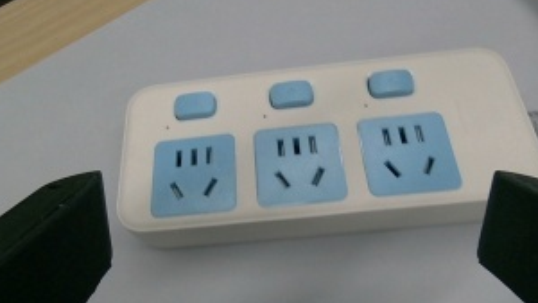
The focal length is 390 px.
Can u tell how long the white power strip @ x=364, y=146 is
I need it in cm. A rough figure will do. 16cm.
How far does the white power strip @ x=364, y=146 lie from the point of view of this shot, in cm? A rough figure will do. 15cm.
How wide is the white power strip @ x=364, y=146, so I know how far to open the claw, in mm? 73mm.
